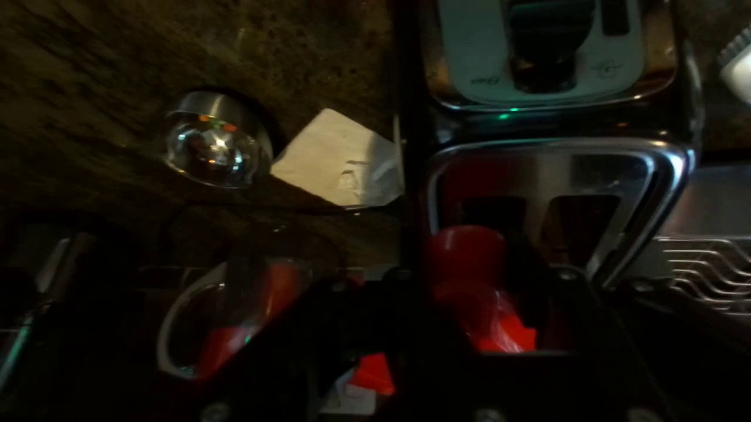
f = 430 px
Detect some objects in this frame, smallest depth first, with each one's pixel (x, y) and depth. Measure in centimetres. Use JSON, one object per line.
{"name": "white paper napkin", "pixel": [335, 159], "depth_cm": 51.8}
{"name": "metal wire rack", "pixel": [715, 272], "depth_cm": 56.2}

